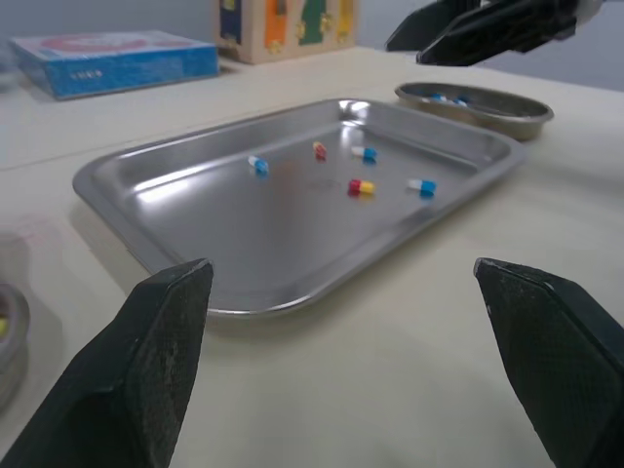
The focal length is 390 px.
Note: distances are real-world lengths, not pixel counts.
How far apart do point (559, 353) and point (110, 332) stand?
0.08 meters

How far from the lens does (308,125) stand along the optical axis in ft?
1.26

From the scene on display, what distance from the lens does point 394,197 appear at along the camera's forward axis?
0.28 metres

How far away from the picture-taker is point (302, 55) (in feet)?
2.31

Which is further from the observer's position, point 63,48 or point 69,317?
point 63,48

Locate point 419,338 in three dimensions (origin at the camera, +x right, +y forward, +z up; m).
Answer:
(0.048, 0.175, -0.047)

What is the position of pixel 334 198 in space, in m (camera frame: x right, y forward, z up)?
(0.015, 0.282, 0.027)

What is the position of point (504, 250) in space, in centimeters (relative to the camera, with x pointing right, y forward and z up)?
(11.5, 23.3, -0.9)

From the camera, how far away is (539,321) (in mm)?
76

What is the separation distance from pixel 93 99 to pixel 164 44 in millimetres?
131

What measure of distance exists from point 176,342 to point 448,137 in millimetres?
332

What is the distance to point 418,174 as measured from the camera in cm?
31.9

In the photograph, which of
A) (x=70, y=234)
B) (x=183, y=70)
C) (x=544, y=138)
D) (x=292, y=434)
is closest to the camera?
(x=292, y=434)

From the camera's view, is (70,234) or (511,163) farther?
(511,163)

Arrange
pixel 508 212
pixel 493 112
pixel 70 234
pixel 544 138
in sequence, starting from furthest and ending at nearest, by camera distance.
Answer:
1. pixel 493 112
2. pixel 544 138
3. pixel 508 212
4. pixel 70 234

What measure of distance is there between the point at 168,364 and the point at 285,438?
84 millimetres

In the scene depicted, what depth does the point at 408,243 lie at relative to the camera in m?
0.24

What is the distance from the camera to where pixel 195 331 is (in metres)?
0.09

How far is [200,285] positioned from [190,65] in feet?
1.74

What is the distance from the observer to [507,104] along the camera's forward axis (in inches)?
17.85

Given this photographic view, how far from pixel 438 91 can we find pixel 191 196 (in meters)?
0.37

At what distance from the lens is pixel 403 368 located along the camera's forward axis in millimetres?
162
